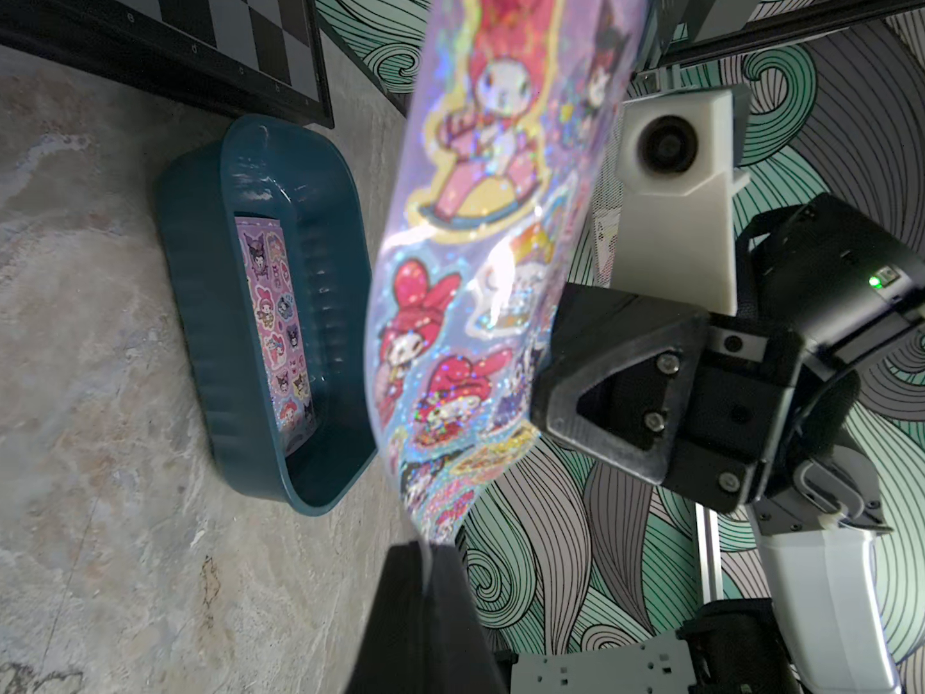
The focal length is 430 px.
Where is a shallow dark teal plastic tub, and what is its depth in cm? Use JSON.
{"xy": [277, 172], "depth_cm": 35.6}
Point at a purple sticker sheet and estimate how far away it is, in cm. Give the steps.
Pixel: (277, 318)
Edge pixels: (257, 217), (302, 443)
Size in the image = sqrt((302 - 257)^2 + (443 - 217)^2) = 230 px
Physical size ≈ 17.9 cm
Distance = focal length * physical size / size in the image = 430 * 17.9 / 230 = 33.5 cm
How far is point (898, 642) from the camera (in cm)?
63.1
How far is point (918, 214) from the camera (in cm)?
60.7
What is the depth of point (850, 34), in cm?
61.7
